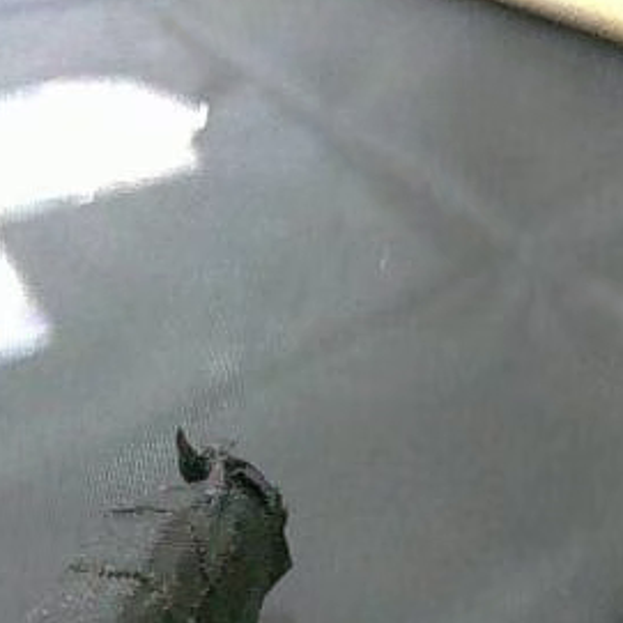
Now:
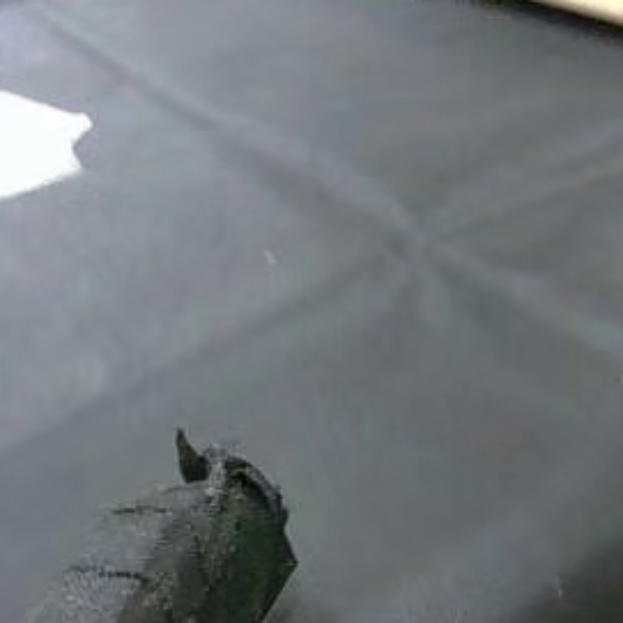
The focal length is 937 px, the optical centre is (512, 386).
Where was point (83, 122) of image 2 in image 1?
[203, 114]
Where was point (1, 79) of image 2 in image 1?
[122, 66]
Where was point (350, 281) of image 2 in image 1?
[458, 287]
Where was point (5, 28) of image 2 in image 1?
[122, 18]
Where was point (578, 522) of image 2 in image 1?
out of view
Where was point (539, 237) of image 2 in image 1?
out of view
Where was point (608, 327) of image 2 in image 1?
out of view
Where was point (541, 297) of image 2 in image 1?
out of view
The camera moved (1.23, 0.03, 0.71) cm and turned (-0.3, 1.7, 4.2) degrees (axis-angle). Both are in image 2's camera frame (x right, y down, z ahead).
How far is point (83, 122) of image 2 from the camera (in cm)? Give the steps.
Same point in image 1: (203, 114)
Lens distortion: small
With the camera's turn undone = (203, 114) rotated by (0.3, -1.7, -4.2) degrees = (152, 130)
Parallax in x = 152 - 83 = 69 px
Pixels from centre = 152 - 512 = -360 px
Depth = (focal length × move right - pixels from centre × move ahead) / parallax = (937 × 1.23 - (-360) × 0.71) / 69 = (1152.51 - (-255.6)) / 69 = 1408.11 / 69 = 20.4 cm
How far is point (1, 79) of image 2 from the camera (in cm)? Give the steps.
Same point in image 1: (122, 66)
Lens distortion: small
With the camera's turn undone = (122, 66) rotated by (0.3, -1.7, -4.2) degrees = (65, 87)
Parallax in x = 65 - 1 = 64 px
Pixels from centre = 65 - 512 = -447 px
Depth = (focal length × move right - pixels from centre × move ahead) / parallax = (937 × 1.23 - (-447) × 0.71) / 64 = (1152.51 - (-317.37)) / 64 = 1469.88 / 64 = 23.0 cm
